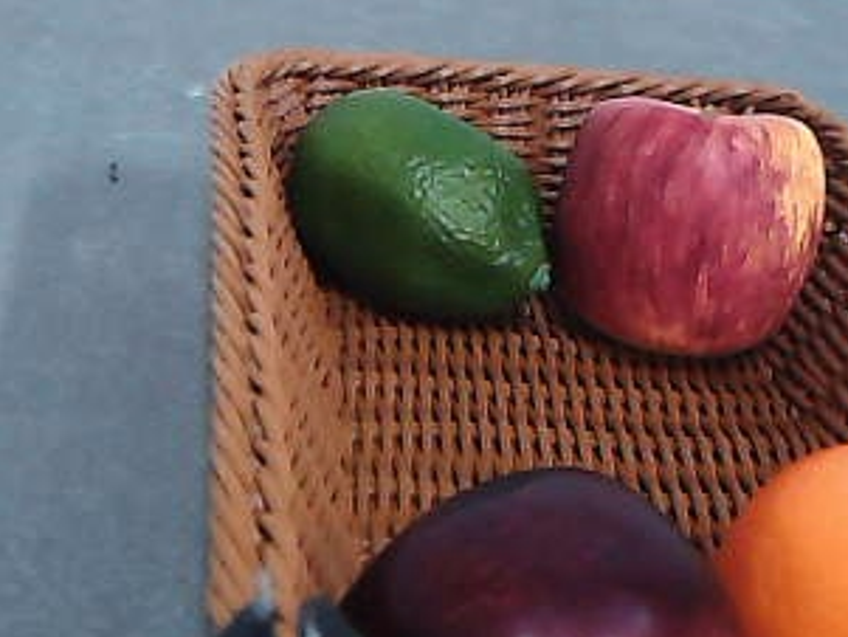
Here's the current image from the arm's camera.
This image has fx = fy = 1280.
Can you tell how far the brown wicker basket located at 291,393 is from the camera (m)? 0.258 m
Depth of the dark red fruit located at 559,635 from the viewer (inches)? 7.8 in
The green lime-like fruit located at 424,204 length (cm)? 8.4 cm
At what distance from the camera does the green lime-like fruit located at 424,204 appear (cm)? 34.6 cm
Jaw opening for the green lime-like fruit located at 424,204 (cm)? 5.8 cm
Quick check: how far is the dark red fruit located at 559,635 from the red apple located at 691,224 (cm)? 16.5 cm
